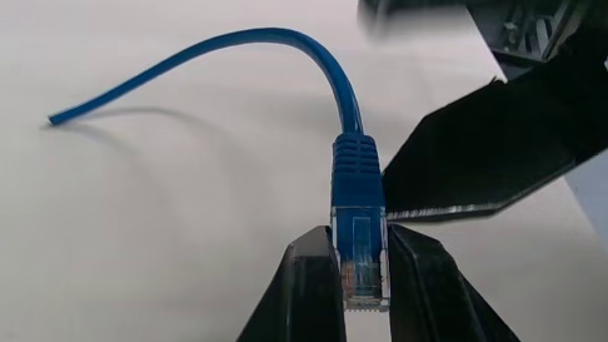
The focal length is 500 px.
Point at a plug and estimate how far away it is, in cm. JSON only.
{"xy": [358, 196], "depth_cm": 10.3}
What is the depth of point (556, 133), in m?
0.117
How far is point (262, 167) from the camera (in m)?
0.218
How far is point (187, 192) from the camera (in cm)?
20.3
